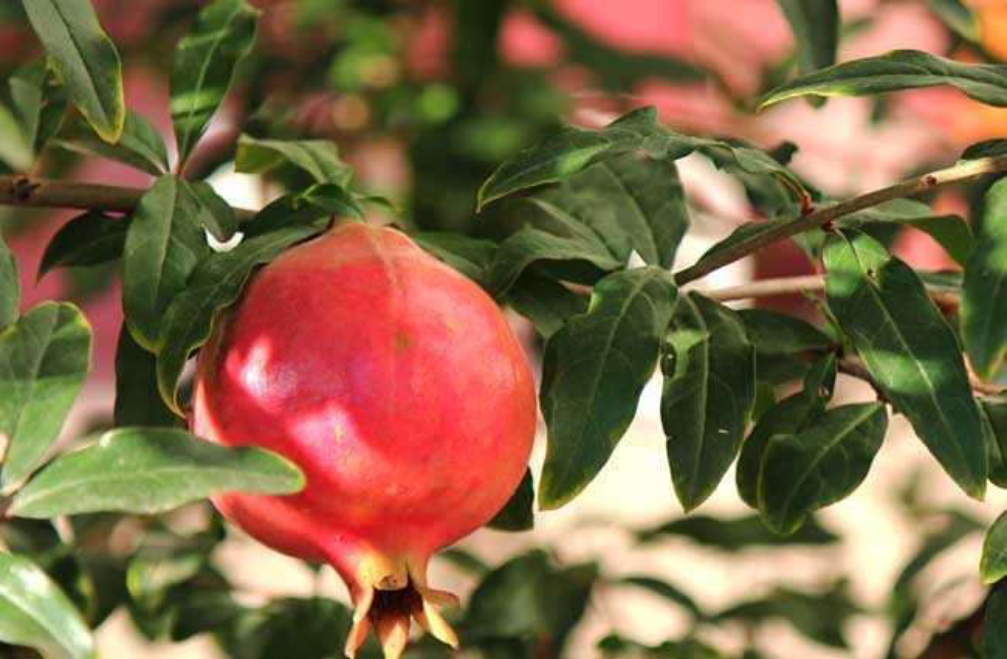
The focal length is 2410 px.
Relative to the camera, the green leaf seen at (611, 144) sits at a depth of 583 mm.
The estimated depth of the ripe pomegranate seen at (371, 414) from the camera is 524 mm.
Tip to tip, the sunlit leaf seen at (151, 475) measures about 60 mm.
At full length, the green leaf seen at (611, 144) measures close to 74 mm.
